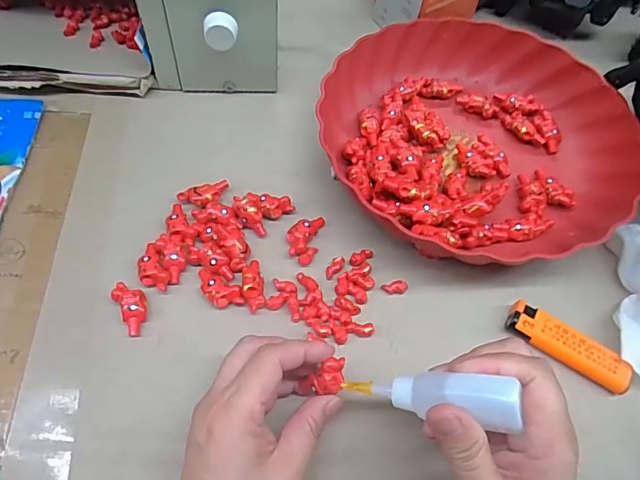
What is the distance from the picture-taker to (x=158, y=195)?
0.37 metres

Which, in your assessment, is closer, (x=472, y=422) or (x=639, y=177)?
(x=472, y=422)

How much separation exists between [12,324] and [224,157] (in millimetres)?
197

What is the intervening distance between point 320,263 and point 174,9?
0.737ft

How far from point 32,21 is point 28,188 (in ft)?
0.61

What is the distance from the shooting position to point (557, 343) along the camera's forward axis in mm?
312

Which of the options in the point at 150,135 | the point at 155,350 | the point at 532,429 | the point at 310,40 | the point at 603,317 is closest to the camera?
the point at 532,429

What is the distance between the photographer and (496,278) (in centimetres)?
34.3

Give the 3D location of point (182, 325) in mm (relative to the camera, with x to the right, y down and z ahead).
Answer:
(-92, 57, 308)

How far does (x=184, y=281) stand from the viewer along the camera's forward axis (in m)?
0.33

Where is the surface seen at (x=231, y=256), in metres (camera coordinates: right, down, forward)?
(-0.062, 0.011, 0.328)

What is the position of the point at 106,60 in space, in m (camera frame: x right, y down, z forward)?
(-0.189, -0.159, 0.406)

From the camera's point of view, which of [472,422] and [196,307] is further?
[196,307]

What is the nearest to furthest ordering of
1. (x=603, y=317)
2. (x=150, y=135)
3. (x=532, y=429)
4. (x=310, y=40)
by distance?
(x=532, y=429) → (x=603, y=317) → (x=150, y=135) → (x=310, y=40)

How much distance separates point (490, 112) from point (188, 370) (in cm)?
33.5

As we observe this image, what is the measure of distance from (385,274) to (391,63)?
21.2 centimetres

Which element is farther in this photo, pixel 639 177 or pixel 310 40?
pixel 310 40

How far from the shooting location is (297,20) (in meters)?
0.49

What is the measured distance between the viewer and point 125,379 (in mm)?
288

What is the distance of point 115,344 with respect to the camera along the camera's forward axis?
0.30m

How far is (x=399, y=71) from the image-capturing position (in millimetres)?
443

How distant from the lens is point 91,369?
0.950 ft
